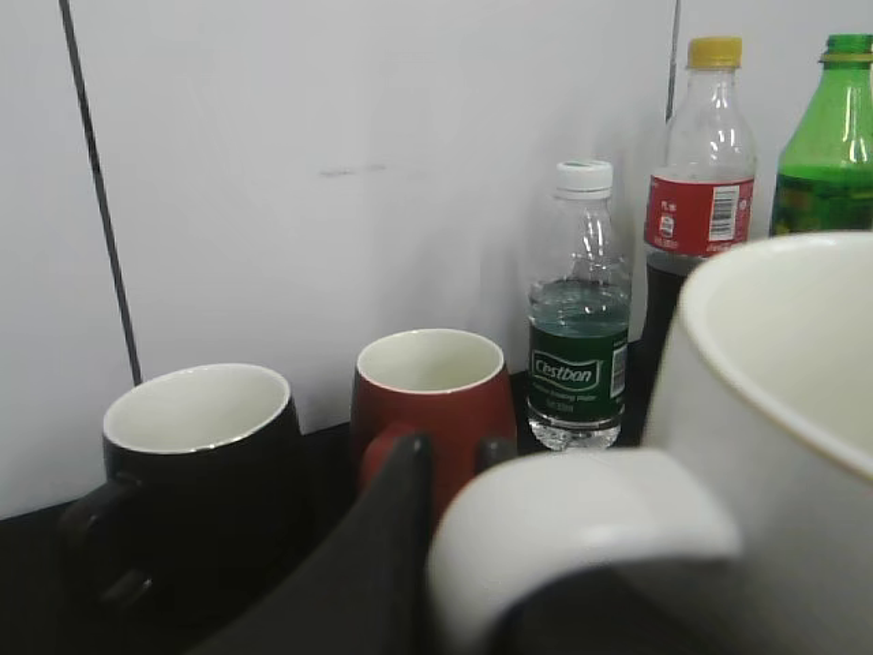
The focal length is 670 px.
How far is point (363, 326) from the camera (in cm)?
40.0
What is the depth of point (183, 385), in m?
0.307
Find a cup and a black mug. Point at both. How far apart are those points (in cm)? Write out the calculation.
Cup: pixel (428, 401), depth ~ 28.6 cm
Black mug: pixel (188, 524), depth ~ 25.6 cm
Offset in the image plane ~ 10.0 cm
Depth offset = 28.6 - 25.6 = 3.0 cm
Straight-line distance = sqrt(offset in the image plane**2 + depth offset**2) = sqrt(10.0**2 + 3.0**2) = 10.4 cm
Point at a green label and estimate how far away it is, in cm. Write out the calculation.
Pixel: (577, 374)
Edge pixels: (530, 373), (624, 377)
Apparent span = sqrt((624 - 530)**2 + (377 - 373)**2) = 94 px
Physical span ~ 4.9 cm
Depth = focal length * physical span / apparent span = 670 * 4.9 / 94 = 34.9 cm
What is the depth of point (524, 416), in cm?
40.0
